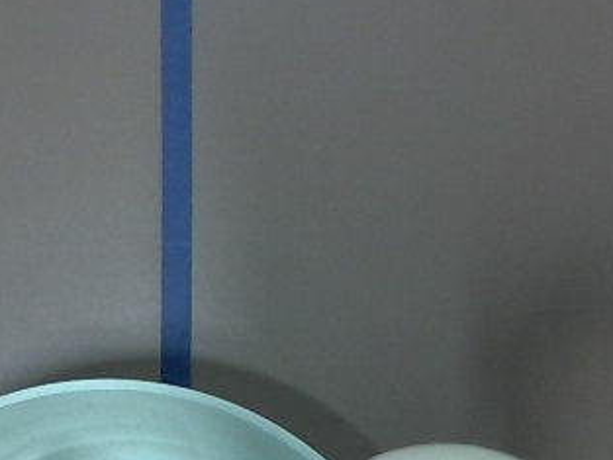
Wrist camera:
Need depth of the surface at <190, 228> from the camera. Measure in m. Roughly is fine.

0.30 meters

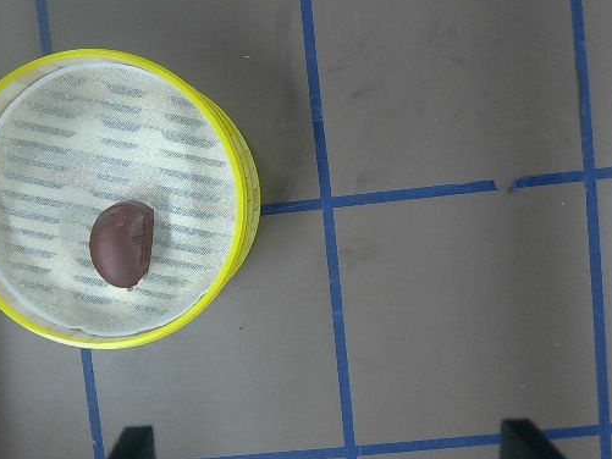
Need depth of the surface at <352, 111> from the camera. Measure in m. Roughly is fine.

0.52 meters

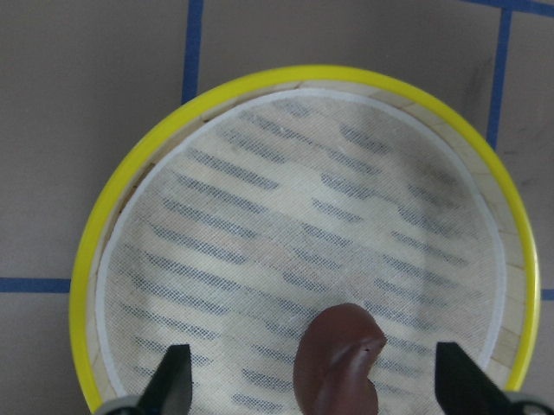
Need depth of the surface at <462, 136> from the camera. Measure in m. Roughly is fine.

0.19 meters

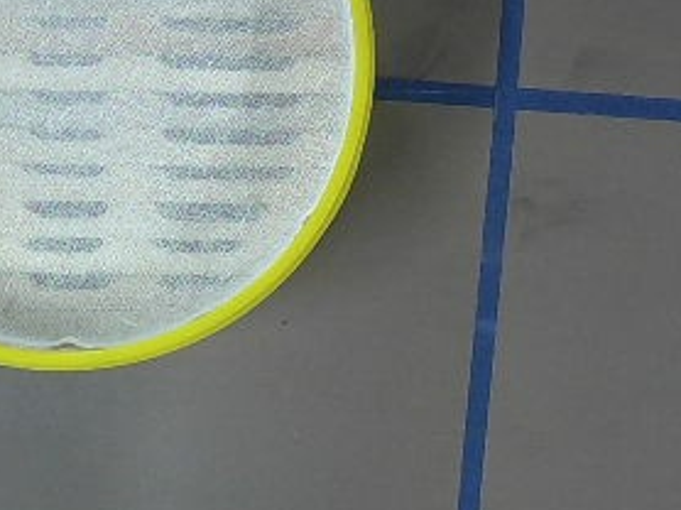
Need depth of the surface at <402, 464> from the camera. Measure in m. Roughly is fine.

0.53 meters

